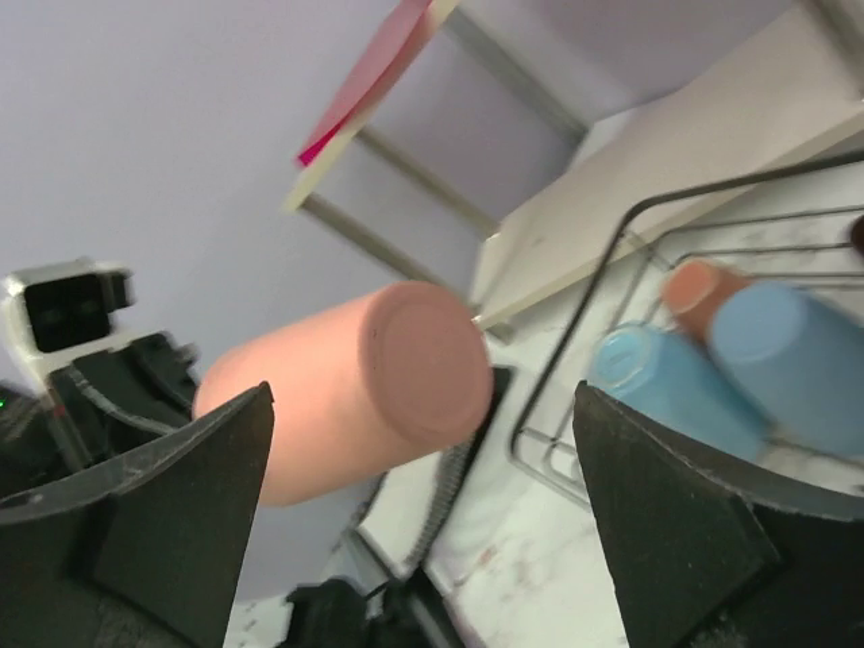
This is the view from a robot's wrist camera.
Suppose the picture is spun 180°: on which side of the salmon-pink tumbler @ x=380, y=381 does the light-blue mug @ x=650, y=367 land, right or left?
left
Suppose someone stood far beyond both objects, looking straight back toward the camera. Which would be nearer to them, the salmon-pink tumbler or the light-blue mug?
the light-blue mug
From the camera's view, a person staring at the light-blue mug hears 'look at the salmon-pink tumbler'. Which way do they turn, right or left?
left
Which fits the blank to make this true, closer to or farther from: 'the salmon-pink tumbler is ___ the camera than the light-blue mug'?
closer to
